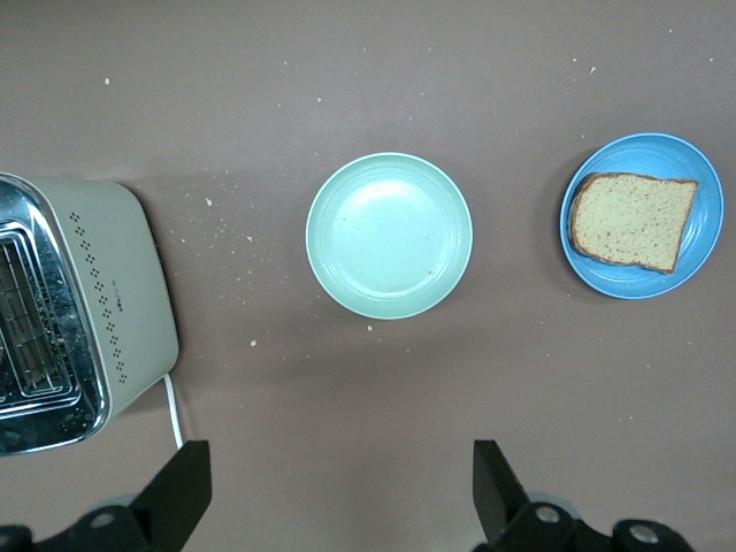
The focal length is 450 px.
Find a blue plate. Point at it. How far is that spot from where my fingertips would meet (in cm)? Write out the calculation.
Where the fingertips would meet: pixel (343, 449), depth ≈ 16.4 cm
Blue plate: pixel (662, 155), depth ≈ 53.4 cm
Forward = object depth - fingertip depth = 53.4 - 16.4 = 37.0 cm
Right of the fingertips ≈ 36.3 cm
Down from the fingertips ≈ -21.4 cm
Distance = √(forward² + right² + down²) = √(37.0² + 36.3² + (-21.4)²) = 56.1 cm
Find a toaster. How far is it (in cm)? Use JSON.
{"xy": [87, 330], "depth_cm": 38.7}
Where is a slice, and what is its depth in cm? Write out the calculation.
Pixel: (627, 217)
Opposite edges: (571, 207), (685, 227)
Size in pixels = √((685 - 571)² + (227 - 207)²) = 116 px
Physical size ≈ 13.8 cm
Depth = focal length × physical size / size in pixels = 450 × 13.8 / 116 = 53.5 cm
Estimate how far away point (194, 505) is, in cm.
13.7
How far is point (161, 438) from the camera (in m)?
0.594
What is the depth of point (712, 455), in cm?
60.9
